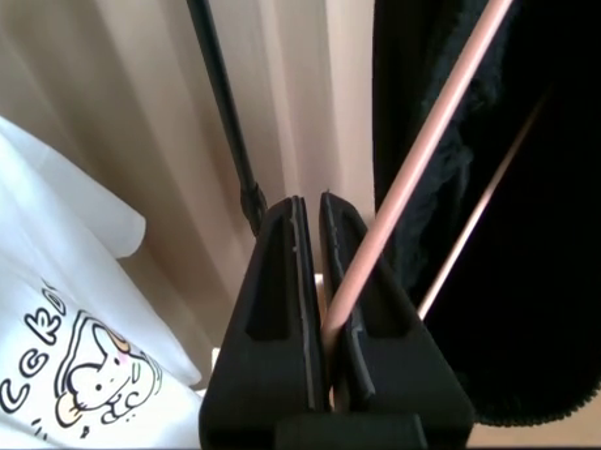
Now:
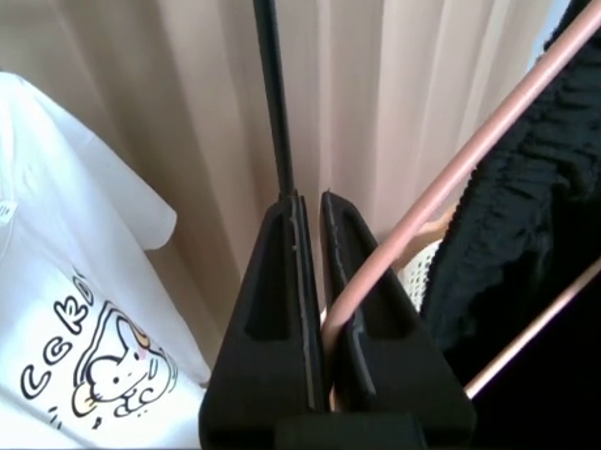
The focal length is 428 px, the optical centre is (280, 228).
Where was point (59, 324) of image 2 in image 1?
[32, 336]
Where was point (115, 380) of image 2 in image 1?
[98, 387]
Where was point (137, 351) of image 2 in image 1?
[117, 356]
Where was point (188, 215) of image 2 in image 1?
[157, 219]
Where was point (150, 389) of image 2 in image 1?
[136, 393]
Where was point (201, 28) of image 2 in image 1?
[146, 31]
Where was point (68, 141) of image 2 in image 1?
[24, 157]
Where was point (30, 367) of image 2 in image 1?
[7, 381]
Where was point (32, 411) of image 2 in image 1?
[14, 425]
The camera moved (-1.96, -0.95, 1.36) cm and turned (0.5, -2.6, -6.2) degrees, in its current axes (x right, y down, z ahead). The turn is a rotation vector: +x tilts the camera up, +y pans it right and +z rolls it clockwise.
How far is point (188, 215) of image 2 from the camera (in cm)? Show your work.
In image 1: (157, 219)
Lens distortion: small
With the camera's turn undone = (157, 219) rotated by (-0.5, 2.6, 6.2) degrees = (179, 211)
Shift in x = 179 - 188 = -9 px, too small to triangulate
Depth by eye: about 80.6 cm
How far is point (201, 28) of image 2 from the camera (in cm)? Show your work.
In image 1: (146, 31)
Lens distortion: small
With the camera's turn undone = (146, 31) rotated by (-0.5, 2.6, 6.2) degrees = (189, 26)
Shift in x = 189 - 201 = -12 px
Pixels from centre = 189 - 280 = -91 px
Depth = (focal length * move right - pixels from centre * move ahead) / shift = (428 * (-1.96) - (-91) * 1.36) / (-12) = (-838.88 - (-123.76)) / (-12) = -715.12 / (-12) = 59.6 cm
